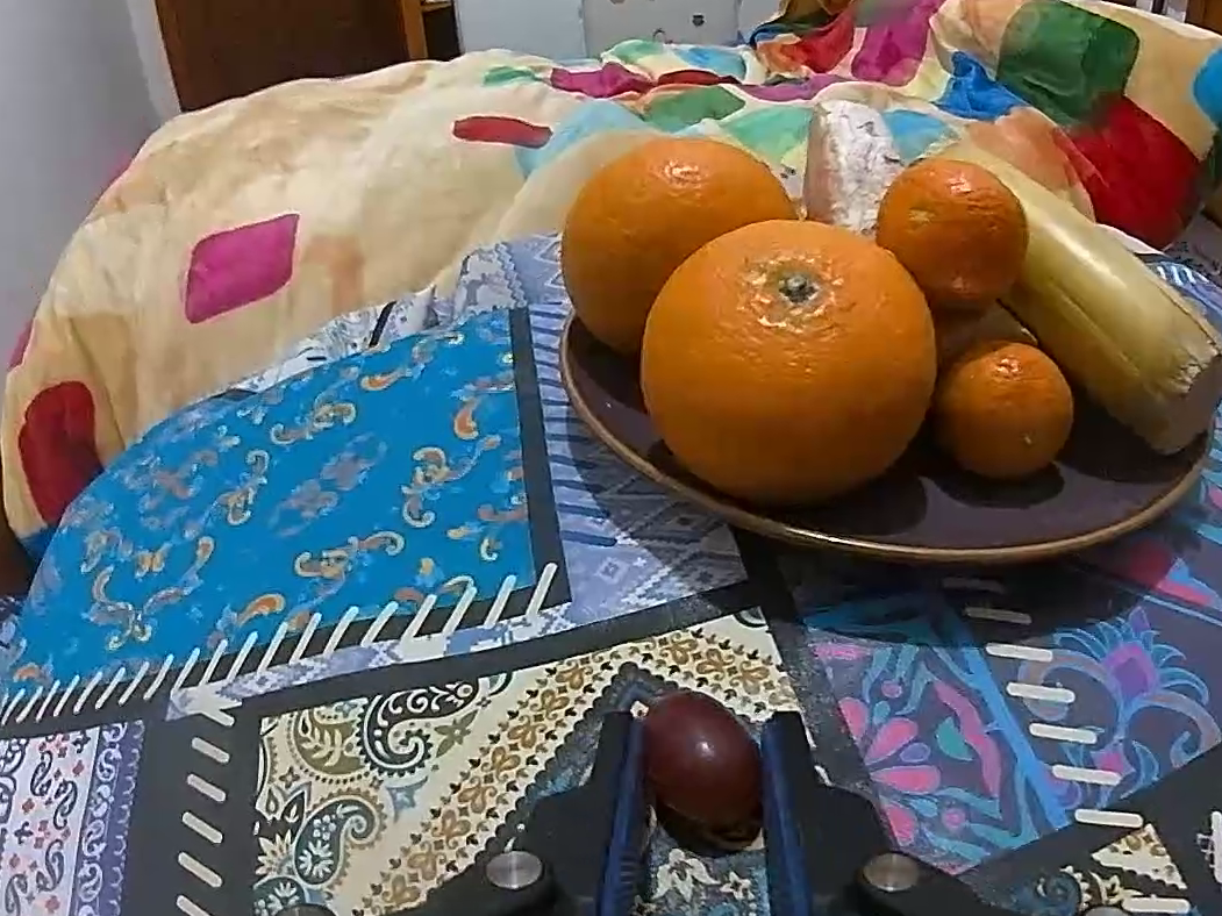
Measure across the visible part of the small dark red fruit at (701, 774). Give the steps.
Physical span ~ 2.3 cm
Edge pixels: (701, 694), (701, 830)
Span in the image = 830 - 694 = 136 px
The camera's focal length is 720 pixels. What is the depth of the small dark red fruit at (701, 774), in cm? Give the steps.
Distance from the camera = focal length * physical span / span in the image = 720 * 2.3 / 136 = 12.2 cm
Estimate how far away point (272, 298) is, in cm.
37.2
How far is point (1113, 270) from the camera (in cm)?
14.3
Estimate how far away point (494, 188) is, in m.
0.420
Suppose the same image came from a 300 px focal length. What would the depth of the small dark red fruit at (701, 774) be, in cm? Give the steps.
Distance from the camera = focal length * physical span / span in the image = 300 * 2.3 / 136 = 5.1 cm
